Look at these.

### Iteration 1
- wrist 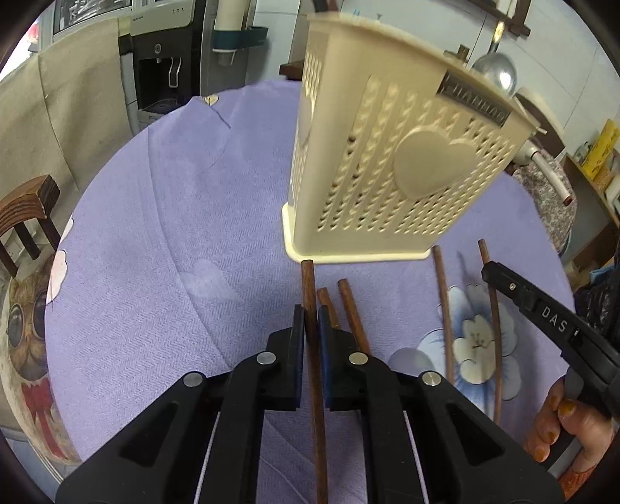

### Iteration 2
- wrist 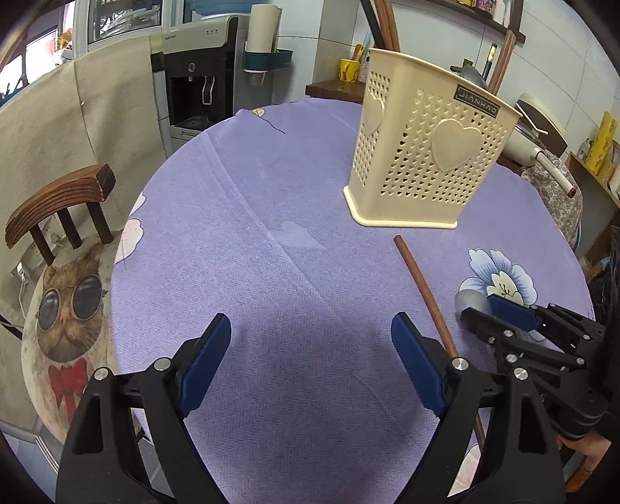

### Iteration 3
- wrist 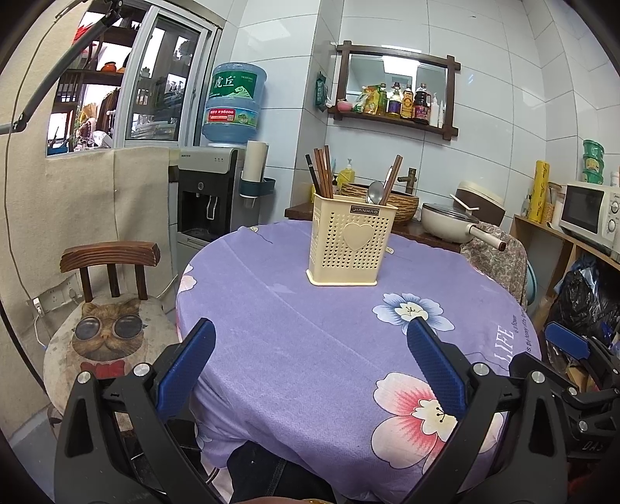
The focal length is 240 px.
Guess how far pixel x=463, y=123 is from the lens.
104.5cm from the camera.
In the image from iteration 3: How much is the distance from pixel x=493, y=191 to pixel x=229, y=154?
Around 144.4cm, point to point.
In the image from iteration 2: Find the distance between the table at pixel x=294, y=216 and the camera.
Close to 21.5cm.
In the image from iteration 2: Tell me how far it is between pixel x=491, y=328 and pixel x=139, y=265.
They're about 27.1cm apart.
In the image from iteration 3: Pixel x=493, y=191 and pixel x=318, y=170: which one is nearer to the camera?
It's pixel x=318, y=170.
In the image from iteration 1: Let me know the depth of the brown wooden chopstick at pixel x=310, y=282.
That's 14.5cm.
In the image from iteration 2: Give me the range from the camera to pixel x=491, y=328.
Its depth is about 12.2cm.
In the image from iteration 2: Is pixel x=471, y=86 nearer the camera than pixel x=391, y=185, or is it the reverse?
Pixel x=471, y=86 sits closer.
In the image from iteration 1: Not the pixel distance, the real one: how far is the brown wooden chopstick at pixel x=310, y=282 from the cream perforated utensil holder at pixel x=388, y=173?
Roughly 7.8cm in a straight line.
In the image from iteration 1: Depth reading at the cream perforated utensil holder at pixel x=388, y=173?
That's 11.4cm.
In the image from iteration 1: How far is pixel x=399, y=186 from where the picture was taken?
The camera is 12.1cm from pixel x=399, y=186.
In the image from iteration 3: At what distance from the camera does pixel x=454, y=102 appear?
Pixel x=454, y=102 sits about 102.1cm away.
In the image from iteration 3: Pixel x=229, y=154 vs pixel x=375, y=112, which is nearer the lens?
The nearer one is pixel x=229, y=154.
